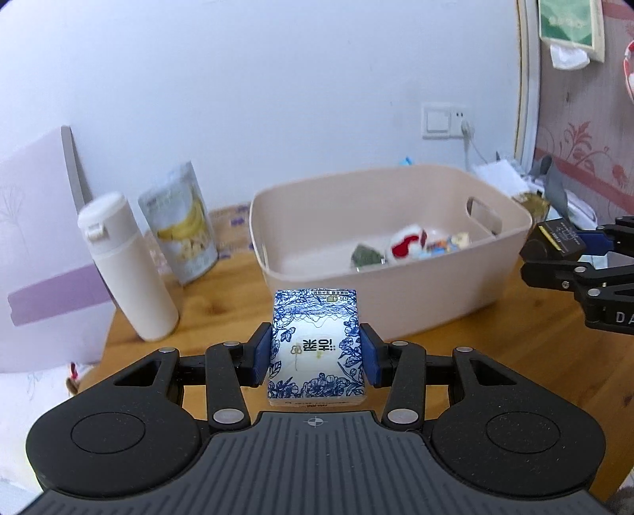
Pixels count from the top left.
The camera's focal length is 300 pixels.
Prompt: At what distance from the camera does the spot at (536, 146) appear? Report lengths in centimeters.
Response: About 68.3 cm from the camera.

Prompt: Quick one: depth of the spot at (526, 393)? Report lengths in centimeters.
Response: Somewhere near 5.9 cm.

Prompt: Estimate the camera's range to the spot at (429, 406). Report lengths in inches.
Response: Approximately 9.1 in.

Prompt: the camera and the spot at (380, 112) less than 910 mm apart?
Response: yes

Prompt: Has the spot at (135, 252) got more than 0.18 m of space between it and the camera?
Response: yes

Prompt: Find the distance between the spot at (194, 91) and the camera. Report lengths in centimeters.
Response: Depth: 46.8 cm.

